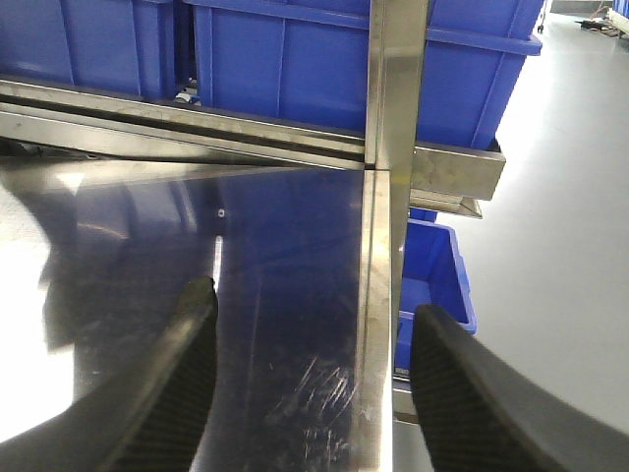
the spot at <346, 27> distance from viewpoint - 25.5 inches.
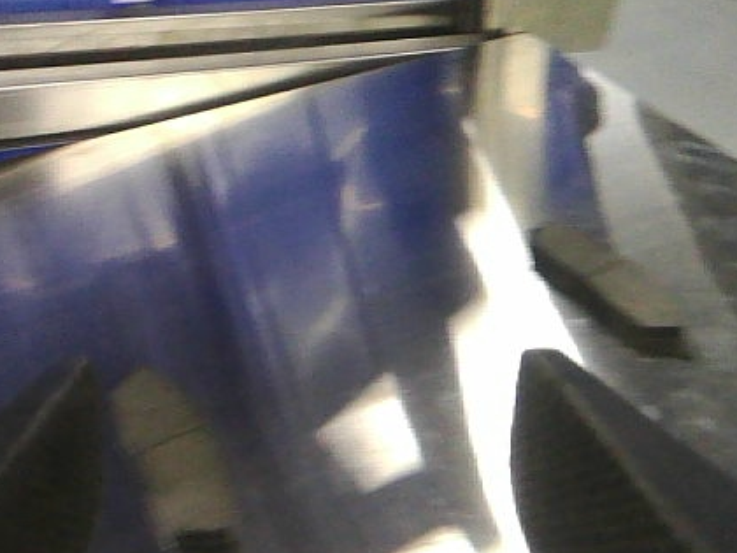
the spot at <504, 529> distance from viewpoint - 14.9 inches.
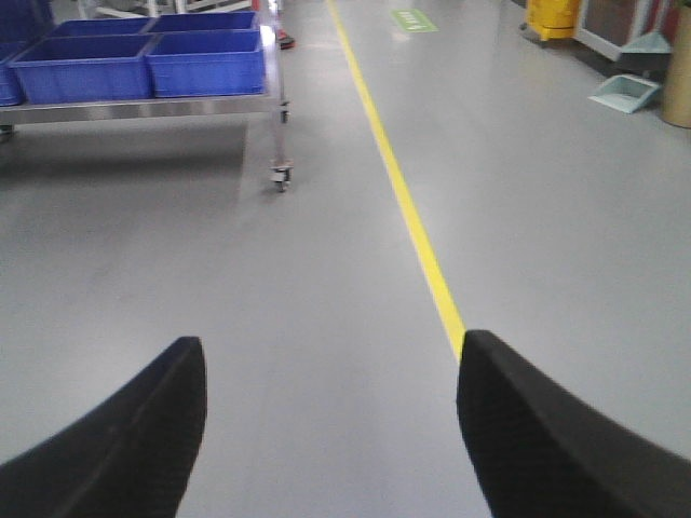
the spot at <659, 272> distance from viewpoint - 41.5 inches.
